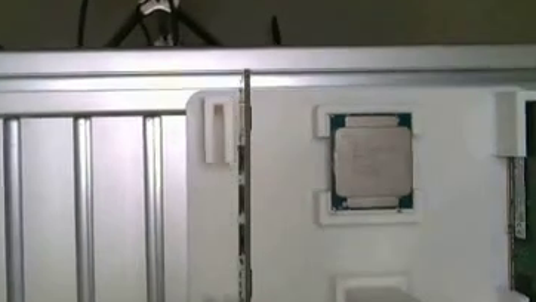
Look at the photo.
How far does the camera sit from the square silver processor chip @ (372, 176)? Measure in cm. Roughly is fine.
31 centimetres
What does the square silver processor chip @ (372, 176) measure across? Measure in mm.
43 millimetres
